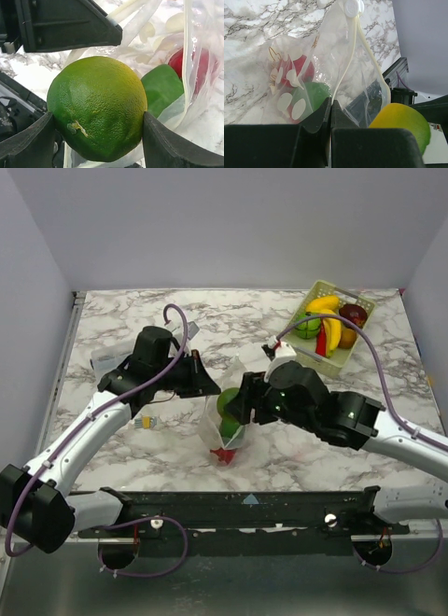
depth of the round green-yellow fruit at (96, 106)	12 cm
